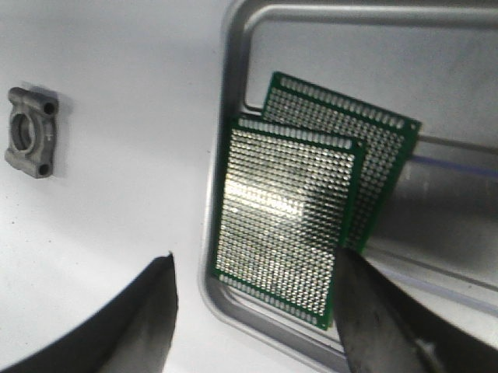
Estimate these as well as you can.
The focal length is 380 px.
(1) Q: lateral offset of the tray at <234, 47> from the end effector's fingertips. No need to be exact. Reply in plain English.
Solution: The side-to-side move that centers the gripper on the tray at <234, 47> is 9 millimeters to the left.
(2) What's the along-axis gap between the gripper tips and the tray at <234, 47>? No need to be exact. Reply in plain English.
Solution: The gripper's remaining advance to be level with the tray at <234, 47> is 74 millimeters.
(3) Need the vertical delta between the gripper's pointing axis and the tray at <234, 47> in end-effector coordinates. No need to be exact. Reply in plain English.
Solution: For the arm to point straight at the tray at <234, 47>, its up/down shift in the gripper's own frame is 66 millimeters up.
